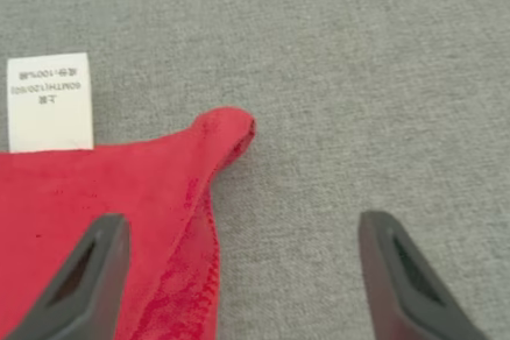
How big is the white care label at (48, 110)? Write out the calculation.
Real size ~ 3.0 cm
Endpoints: (46, 56), (51, 149)
Apparent size = sqrt((51 - 46)**2 + (149 - 56)**2) = 93 px
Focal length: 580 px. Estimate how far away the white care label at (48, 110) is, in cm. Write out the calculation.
Distance from the camera = focal length * real size / apparent size = 580 * 3.0 / 93 = 18.7 cm
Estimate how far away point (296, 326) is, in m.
0.154
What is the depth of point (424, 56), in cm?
21.2
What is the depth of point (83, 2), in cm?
24.7
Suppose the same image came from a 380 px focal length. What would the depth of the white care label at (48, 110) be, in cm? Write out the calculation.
Distance from the camera = focal length * real size / apparent size = 380 * 3.0 / 93 = 12.3 cm
